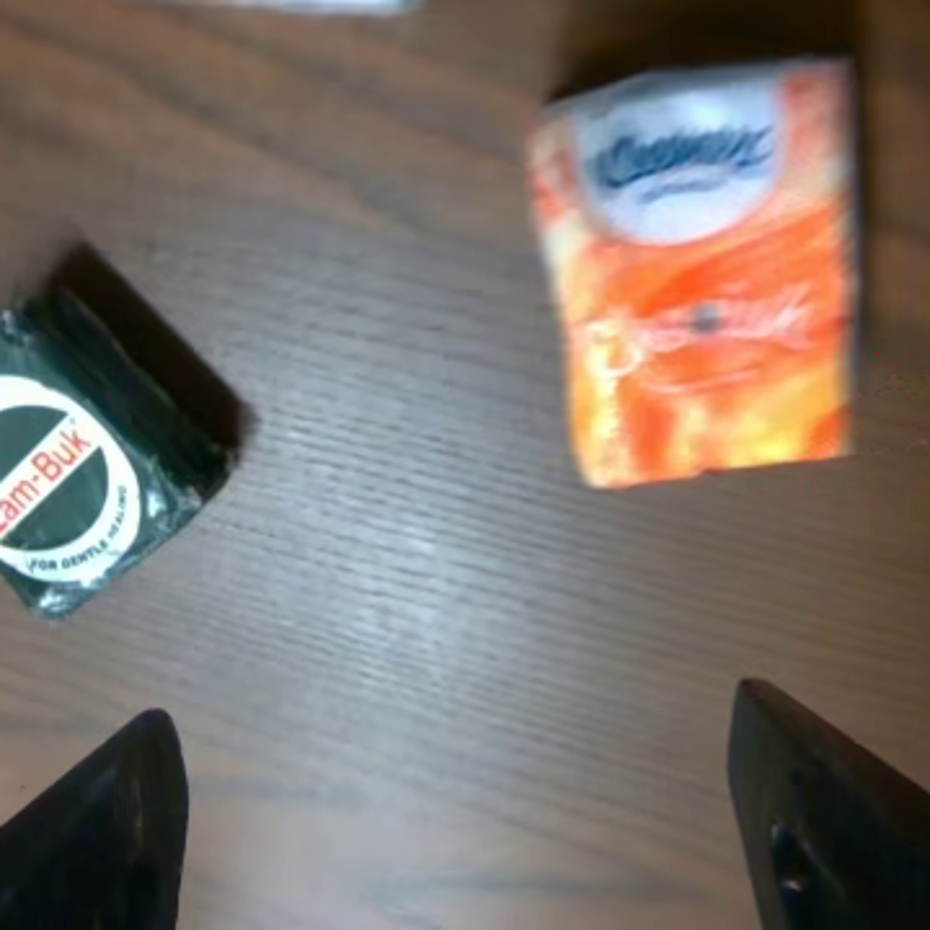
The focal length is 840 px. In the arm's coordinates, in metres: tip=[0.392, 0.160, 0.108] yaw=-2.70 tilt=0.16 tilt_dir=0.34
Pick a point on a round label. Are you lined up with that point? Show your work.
Round label: pixel (19, 448)
Spot straight below the gripper: (512, 414)
Offset right in the image ≈ -0.115 m
Offset up in the image ≈ -0.007 m
Image right, in the arm's axes = (cos(yaw), sin(yaw)) = (cos(-2.70), sin(-2.70)) = (-0.904, -0.427)
Image up, in the arm's axes = (-sin(yaw), cos(yaw)) = (0.427, -0.904)
Move = offset right · image right + offset up · image up = -0.115 · (-0.904, -0.427) + (-0.007) · (0.427, -0.904) = (0.101, 0.055) m
Goal = tip + move = (0.392, 0.160) + (0.101, 0.055) = (0.493, 0.215) m
Distance to move = √(0.101² + 0.055²) = 0.115 m
Lined up (within 0.02 m)? 0.115 ≥ 0.02, so no
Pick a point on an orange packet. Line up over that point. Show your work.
Orange packet: pixel (691, 164)
Spot straight below the gripper: (512, 414)
Offset right in the image ≈ 0.031 m
Offset up in the image ≈ 0.058 m
Image right, in the arm's axes = (cos(yaw), sin(yaw)) = (cos(-2.70), sin(-2.70)) = (-0.904, -0.427)
Image up, in the arm's axes = (-sin(yaw), cos(yaw)) = (0.427, -0.904)
Move = offset right · image right + offset up · image up = 0.031 · (-0.904, -0.427) + 0.058 · (0.427, -0.904) = (-0.003, -0.066) m
Goal = tip + move = (0.392, 0.160) + (-0.003, -0.066) = (0.389, 0.094) m
Distance to move = √((-0.003)² + (-0.066)²) = 0.066 m
Already lined up (within 0.02 m)? 0.066 ≥ 0.02, so no
